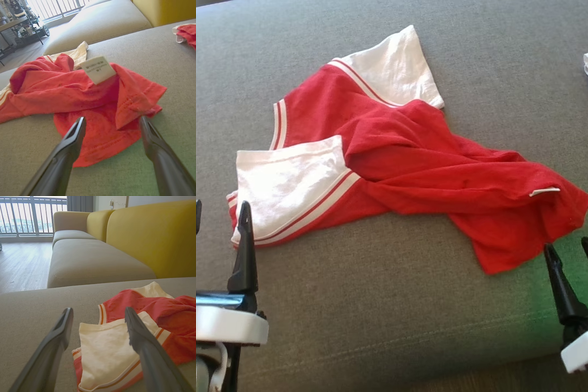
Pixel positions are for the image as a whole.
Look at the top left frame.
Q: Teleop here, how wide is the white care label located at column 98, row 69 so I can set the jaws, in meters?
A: The white care label located at column 98, row 69: about 0.025 m.
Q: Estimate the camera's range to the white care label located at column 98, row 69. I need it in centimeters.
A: Maybe 13.9 cm.
